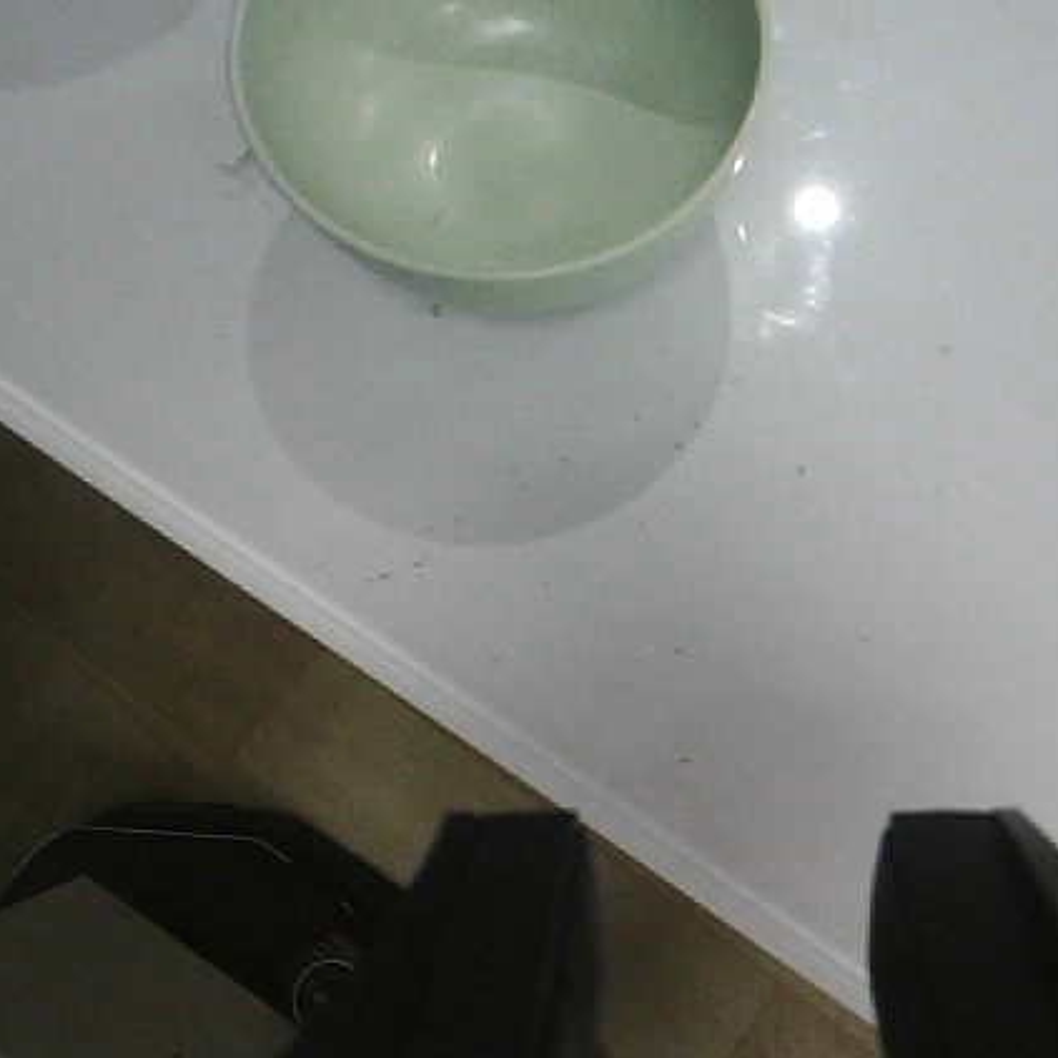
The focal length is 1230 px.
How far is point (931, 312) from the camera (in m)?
0.36
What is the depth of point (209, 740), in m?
1.10
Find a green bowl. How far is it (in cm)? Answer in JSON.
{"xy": [517, 151], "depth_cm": 37.0}
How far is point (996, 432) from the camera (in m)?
0.35
